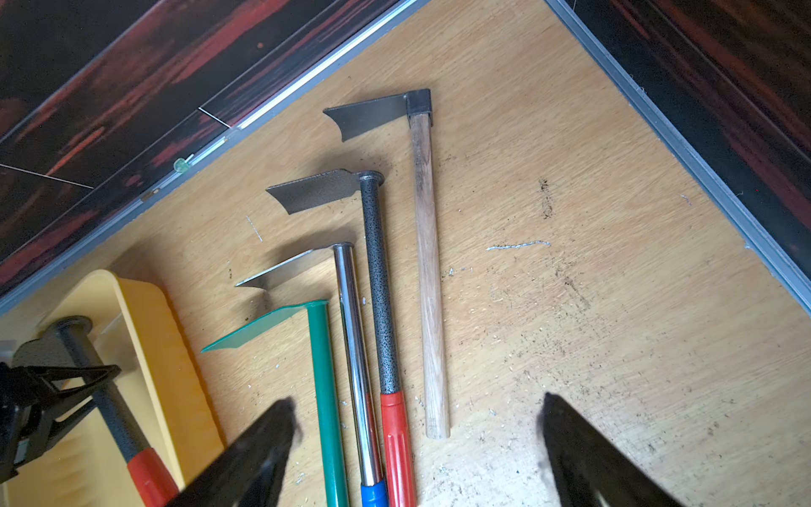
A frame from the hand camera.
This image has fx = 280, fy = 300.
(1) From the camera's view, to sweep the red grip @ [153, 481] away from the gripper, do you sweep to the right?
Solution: No.
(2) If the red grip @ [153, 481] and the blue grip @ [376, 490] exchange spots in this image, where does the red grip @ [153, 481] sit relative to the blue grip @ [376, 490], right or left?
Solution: Right.
